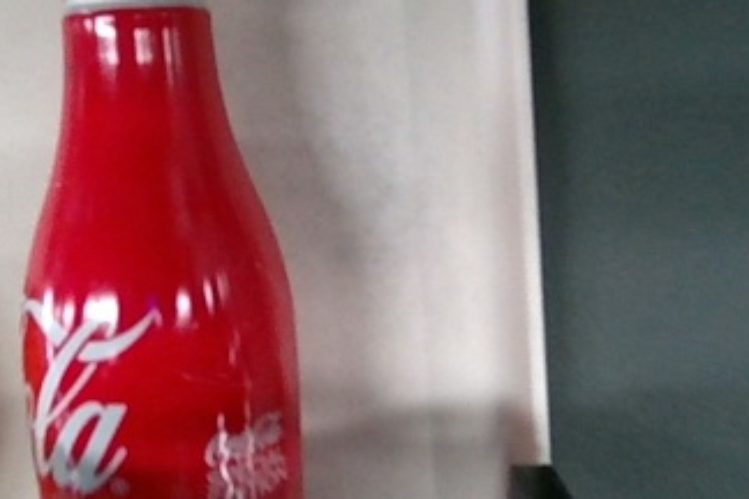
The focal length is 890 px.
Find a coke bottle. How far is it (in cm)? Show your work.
Location: (160, 338)
Edge pixels: (24, 319), (290, 306)
Apparent size = √((290 − 24)² + (319 − 306)²) = 266 px
Physical size ≈ 4.7 cm
Distance from the camera = focal length × physical size / apparent size = 890 × 4.7 / 266 = 15.7 cm
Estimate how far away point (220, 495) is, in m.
0.147
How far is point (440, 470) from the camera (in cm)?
19.9
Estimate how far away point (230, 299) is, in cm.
14.9
